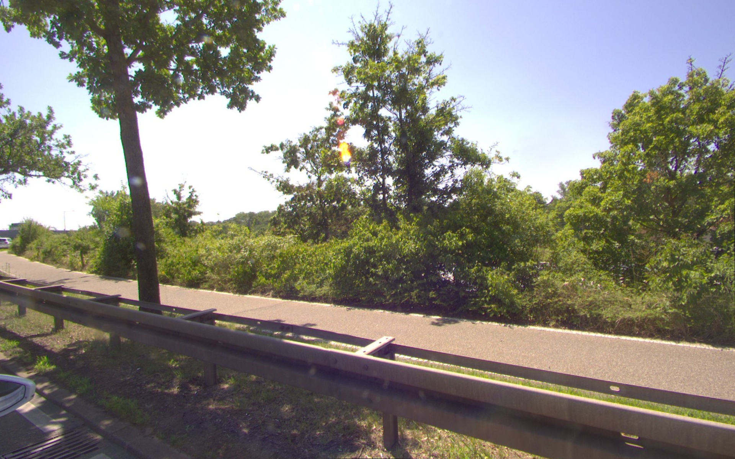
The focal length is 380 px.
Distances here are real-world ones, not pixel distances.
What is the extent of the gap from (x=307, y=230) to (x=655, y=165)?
12.1m

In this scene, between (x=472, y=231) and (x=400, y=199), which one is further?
(x=400, y=199)

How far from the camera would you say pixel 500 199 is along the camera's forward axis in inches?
280

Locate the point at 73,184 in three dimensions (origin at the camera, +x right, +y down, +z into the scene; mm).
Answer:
(-9847, -1680, 12559)

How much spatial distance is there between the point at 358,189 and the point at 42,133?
32.6 ft

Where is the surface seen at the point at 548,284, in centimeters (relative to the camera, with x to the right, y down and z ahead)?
(261, 66, 542)

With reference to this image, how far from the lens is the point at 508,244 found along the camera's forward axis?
20.7 ft

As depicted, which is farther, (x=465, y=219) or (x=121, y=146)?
(x=465, y=219)

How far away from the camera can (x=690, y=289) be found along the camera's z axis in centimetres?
464

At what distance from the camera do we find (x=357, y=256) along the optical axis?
713 cm

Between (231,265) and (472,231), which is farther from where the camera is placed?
(231,265)

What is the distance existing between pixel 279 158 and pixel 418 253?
11.3 m

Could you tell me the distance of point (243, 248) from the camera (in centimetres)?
951

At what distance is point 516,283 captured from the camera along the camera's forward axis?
6.11 m

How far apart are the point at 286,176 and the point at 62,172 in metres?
7.78

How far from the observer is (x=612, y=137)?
8706 millimetres

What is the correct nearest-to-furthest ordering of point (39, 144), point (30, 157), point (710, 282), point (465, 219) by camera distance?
1. point (710, 282)
2. point (465, 219)
3. point (30, 157)
4. point (39, 144)

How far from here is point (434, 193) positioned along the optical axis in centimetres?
933

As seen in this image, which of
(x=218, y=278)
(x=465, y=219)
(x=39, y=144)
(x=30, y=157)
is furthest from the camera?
(x=39, y=144)

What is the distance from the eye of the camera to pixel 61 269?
15848mm

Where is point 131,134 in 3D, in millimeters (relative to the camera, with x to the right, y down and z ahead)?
(-3361, -1398, 5344)

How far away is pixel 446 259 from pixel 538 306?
1511 mm

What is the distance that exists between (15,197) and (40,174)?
34.2 feet
